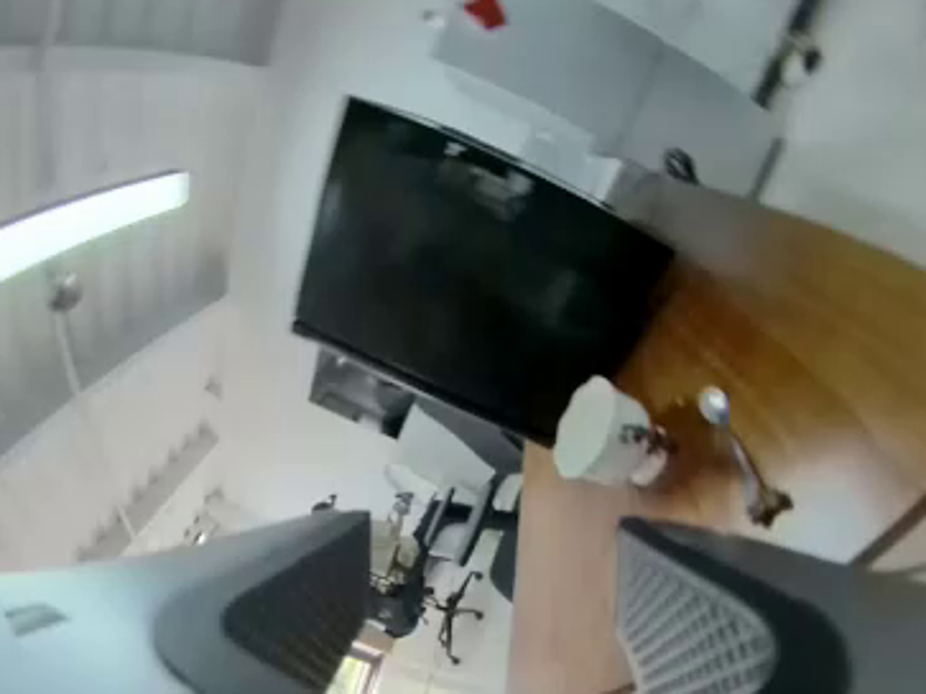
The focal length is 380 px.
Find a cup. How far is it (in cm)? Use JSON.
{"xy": [608, 435], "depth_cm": 31.9}
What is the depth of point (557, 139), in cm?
101.0
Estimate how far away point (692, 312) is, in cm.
44.1
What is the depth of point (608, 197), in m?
0.989
